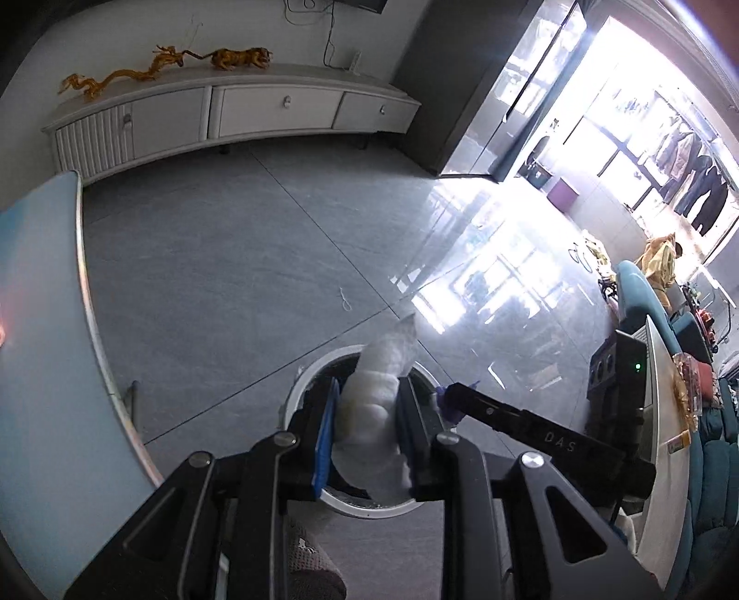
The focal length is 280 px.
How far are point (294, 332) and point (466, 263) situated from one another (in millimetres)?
798

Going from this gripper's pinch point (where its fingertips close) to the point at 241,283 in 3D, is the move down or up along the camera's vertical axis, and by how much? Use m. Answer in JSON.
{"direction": "up", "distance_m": 0.109}

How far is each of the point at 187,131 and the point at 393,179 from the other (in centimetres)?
100.2

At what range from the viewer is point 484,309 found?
1012mm

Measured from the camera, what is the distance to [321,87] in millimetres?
913

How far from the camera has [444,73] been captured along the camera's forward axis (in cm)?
114.5

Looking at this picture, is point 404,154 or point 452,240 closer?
point 452,240

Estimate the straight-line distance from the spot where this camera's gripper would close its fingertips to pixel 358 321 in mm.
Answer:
647

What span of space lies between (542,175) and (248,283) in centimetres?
346.2

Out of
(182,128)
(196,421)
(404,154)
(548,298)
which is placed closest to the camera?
(196,421)

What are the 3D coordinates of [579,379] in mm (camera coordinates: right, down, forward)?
(1030, 328, 1047)

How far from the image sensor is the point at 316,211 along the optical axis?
98.3 centimetres

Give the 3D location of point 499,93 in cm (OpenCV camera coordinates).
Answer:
(74.8, -121.4, 110.5)

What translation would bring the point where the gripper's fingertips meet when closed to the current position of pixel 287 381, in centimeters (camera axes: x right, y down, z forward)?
(-17.5, 12.6, 48.2)

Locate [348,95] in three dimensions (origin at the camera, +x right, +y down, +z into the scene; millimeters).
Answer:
(-80, -992, 1028)

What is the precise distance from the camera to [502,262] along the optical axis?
4.199 feet

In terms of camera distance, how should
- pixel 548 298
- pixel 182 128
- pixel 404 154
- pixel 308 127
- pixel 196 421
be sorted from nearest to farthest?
pixel 196 421, pixel 182 128, pixel 308 127, pixel 548 298, pixel 404 154

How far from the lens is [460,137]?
1.315m

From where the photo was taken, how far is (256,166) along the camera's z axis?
1023 mm

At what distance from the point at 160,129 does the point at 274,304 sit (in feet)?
2.521

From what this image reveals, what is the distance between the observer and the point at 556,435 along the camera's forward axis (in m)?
0.122

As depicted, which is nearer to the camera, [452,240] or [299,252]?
[299,252]

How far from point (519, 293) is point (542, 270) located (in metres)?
0.478

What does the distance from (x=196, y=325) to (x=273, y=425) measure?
0.303 m

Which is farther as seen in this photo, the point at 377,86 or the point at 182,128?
the point at 377,86

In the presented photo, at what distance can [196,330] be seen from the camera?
0.591 m

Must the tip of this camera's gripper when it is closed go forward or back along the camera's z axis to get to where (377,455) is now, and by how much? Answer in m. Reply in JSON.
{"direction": "back", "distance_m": 0.033}
